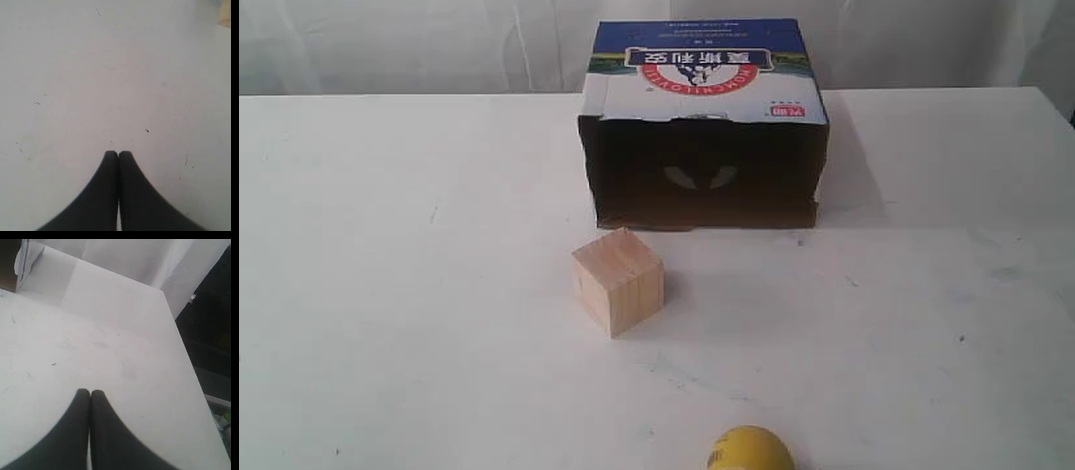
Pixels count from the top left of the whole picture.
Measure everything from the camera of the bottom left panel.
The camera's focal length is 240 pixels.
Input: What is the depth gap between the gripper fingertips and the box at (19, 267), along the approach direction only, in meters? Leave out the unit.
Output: 0.325
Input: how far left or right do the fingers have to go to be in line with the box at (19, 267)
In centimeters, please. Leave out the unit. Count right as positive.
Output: -11.6
